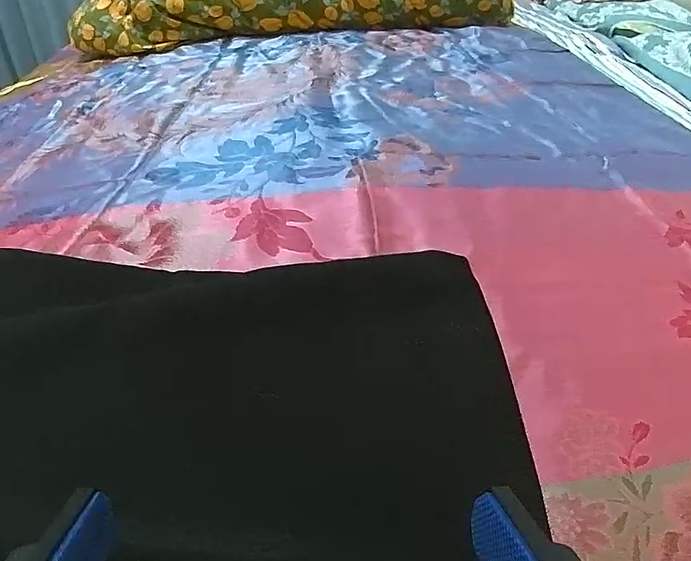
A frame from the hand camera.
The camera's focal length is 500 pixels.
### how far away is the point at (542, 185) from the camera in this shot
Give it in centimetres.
35 cm

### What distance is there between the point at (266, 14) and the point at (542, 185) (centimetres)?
73 cm

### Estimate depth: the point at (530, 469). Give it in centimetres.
14 cm

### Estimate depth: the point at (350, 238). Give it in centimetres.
29 cm

